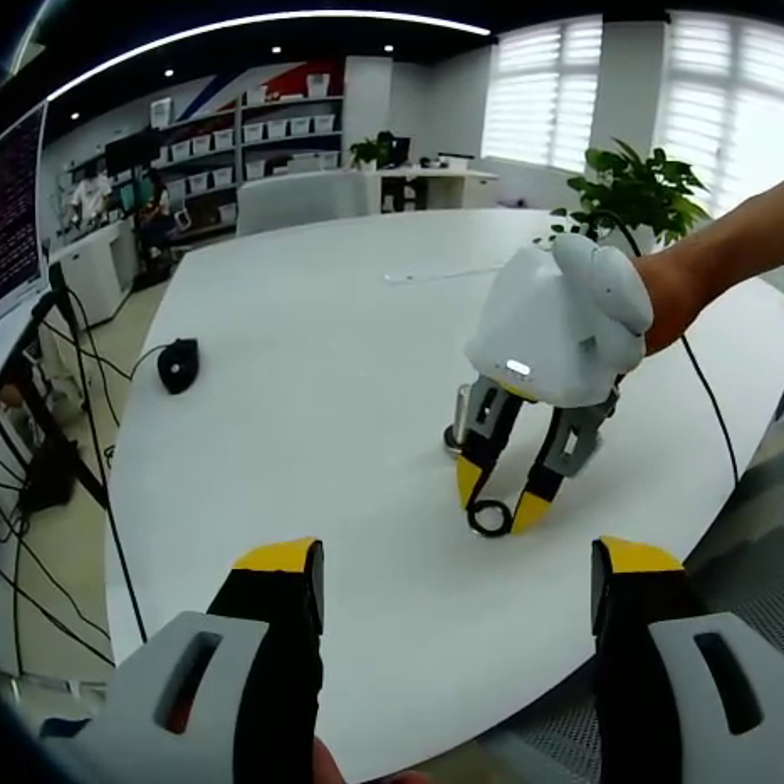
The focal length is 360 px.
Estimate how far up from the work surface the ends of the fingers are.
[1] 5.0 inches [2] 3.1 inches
1
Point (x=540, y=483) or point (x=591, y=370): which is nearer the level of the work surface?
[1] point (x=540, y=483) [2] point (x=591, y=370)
1
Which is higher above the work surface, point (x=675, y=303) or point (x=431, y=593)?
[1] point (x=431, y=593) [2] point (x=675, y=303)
2
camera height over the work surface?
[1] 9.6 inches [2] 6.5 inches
1
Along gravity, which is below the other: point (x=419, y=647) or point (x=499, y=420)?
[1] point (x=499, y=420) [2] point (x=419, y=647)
2
